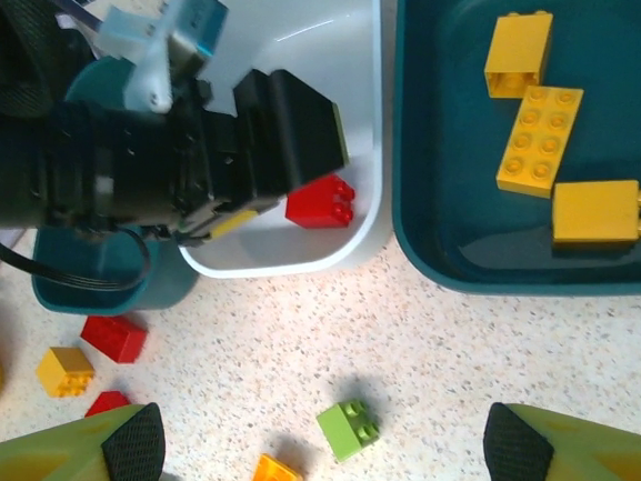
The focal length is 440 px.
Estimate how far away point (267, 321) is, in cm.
35.2
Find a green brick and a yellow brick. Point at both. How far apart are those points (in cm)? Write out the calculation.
Green brick: pixel (349, 429), depth ≈ 27.3 cm
Yellow brick: pixel (543, 123), depth ≈ 26.2 cm
Offset in the image plane ≈ 22.3 cm
Depth offset = 27.3 - 26.2 = 1.1 cm
Total distance = sqrt(offset in the image plane^2 + depth offset^2) = sqrt(22.3^2 + 1.1^2) = 22.3 cm
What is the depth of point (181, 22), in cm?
21.1
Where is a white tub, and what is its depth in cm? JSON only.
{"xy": [321, 37], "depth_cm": 37.8}
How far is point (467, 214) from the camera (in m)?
0.29
